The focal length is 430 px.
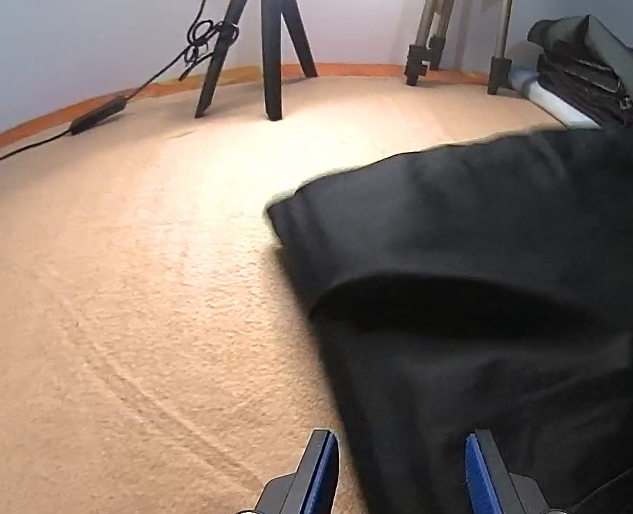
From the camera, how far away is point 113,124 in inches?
15.95

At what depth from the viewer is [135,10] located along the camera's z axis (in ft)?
1.458

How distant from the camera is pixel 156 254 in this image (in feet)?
0.799

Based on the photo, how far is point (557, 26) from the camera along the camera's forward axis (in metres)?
0.425

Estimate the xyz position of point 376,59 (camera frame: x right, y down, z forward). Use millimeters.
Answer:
(70, -278, 547)

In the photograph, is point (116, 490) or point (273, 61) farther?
point (273, 61)

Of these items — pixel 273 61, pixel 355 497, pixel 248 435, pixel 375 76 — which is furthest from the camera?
pixel 375 76

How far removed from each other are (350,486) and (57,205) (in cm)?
30.0

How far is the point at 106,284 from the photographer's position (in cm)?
22.7

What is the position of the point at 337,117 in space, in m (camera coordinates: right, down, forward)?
(0.016, -0.131, 0.385)

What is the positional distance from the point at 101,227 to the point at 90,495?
0.181 metres

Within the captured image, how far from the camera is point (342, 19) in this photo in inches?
19.87

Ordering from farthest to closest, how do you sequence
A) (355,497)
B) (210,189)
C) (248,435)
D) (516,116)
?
(516,116)
(210,189)
(248,435)
(355,497)

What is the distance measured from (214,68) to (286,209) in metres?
0.228

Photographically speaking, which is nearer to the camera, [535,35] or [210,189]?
[210,189]

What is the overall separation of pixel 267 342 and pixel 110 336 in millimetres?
85

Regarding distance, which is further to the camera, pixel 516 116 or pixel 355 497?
pixel 516 116

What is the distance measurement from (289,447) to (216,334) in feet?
0.224

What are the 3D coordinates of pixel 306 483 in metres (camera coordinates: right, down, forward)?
(-0.004, 0.051, 0.088)

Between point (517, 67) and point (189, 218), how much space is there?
0.502m

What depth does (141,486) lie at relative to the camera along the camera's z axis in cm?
14.3

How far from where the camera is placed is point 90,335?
0.200 meters

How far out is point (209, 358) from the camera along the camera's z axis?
7.43 inches
